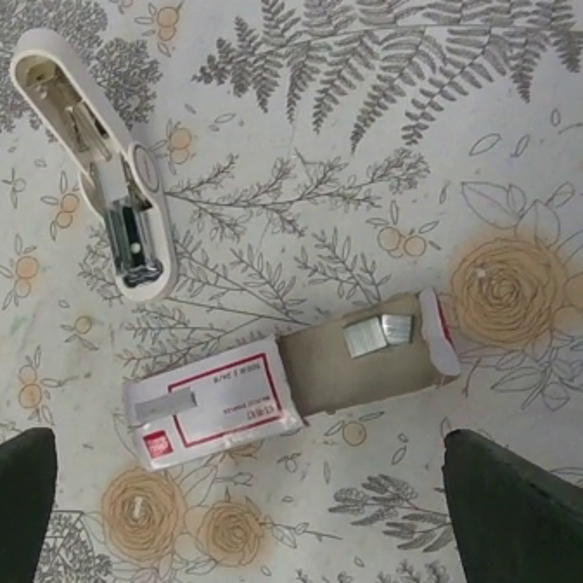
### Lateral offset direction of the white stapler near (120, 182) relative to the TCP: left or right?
Pretty sure it's left.

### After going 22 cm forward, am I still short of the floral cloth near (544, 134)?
no

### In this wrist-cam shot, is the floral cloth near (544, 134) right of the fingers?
yes

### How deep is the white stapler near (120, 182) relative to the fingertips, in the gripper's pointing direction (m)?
0.159 m or so.

